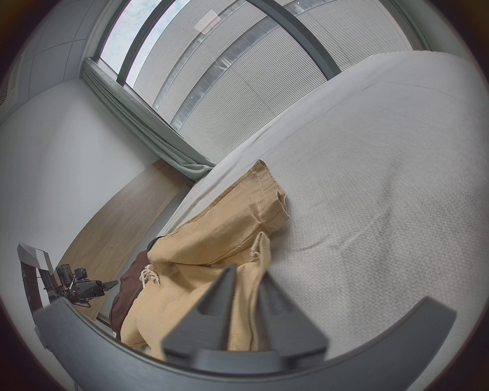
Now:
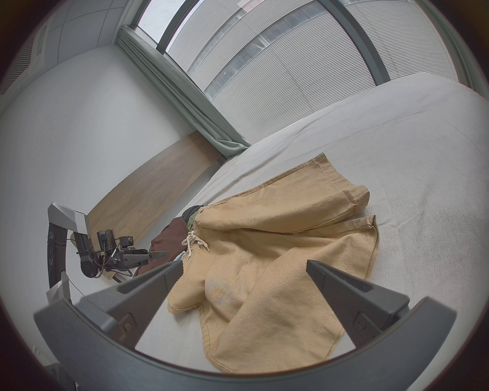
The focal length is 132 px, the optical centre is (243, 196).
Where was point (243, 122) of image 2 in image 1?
[205, 144]
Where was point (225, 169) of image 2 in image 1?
[191, 193]
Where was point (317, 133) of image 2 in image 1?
[266, 140]
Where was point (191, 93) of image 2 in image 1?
[151, 122]
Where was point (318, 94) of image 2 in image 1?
[272, 102]
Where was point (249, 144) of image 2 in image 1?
[214, 164]
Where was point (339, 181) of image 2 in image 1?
[270, 189]
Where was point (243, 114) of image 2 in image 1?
[203, 135]
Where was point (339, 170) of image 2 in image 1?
[275, 175]
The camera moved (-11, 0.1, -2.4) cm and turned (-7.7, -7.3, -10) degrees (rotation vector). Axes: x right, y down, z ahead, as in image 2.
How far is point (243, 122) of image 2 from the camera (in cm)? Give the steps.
Same point in image 1: (205, 144)
Lens distortion: too large to triangulate
Depth by eye ≈ 113.8 cm
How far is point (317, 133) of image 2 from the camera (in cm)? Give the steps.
Same point in image 1: (266, 140)
Lens distortion: too large to triangulate
Depth by eye ≈ 44.9 cm
